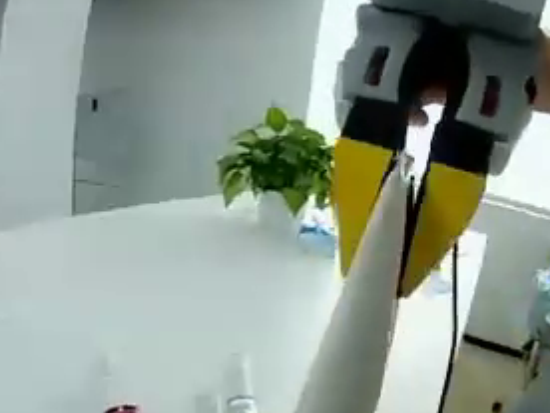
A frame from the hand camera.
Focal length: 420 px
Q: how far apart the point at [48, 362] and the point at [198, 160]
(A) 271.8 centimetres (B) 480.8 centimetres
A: A
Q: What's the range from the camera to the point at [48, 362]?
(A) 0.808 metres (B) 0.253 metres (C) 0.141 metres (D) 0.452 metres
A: D
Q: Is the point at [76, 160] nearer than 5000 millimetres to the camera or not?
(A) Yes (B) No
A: A
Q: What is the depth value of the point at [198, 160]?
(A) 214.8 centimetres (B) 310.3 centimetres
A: B
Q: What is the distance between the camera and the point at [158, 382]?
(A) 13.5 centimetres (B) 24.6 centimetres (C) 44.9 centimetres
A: C
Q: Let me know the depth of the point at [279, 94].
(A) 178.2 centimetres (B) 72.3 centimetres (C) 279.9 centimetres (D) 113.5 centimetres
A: C
